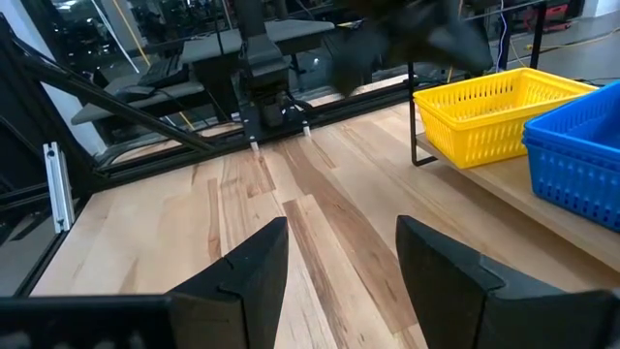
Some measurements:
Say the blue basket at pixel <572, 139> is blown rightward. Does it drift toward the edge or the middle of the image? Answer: the edge
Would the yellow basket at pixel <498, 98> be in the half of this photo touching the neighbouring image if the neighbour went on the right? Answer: yes
